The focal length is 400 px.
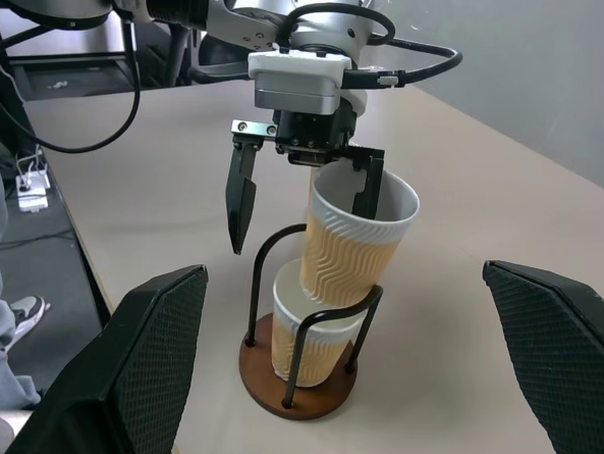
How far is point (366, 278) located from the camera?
25.6 cm

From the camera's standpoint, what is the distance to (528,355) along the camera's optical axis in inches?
3.33

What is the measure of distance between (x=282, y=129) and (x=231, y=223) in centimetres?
7.3

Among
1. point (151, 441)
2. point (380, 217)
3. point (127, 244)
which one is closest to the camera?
point (151, 441)

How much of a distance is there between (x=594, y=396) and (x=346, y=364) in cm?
28.8

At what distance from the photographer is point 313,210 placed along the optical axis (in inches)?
9.75

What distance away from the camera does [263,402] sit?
0.315 m

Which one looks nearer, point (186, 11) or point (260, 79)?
point (260, 79)

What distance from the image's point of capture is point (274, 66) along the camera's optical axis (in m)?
0.201

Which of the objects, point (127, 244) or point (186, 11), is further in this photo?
point (127, 244)

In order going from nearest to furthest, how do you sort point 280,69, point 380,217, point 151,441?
point 151,441
point 280,69
point 380,217

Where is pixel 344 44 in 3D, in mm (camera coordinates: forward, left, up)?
(246, -27, 113)

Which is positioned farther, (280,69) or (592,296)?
(280,69)

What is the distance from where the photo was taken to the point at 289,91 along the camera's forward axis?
208 millimetres

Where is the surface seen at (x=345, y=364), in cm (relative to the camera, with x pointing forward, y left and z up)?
(34.1, -3.7, -11.7)

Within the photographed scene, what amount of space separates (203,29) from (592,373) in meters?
0.310

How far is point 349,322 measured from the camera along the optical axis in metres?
0.276

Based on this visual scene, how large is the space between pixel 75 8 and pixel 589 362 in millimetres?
344

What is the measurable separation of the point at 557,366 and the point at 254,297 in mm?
246

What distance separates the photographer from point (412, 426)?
1.051ft

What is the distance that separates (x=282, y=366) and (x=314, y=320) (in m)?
0.086

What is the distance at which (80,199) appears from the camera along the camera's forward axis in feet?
1.567

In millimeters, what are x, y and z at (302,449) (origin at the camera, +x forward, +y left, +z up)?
(299, 0, -166)
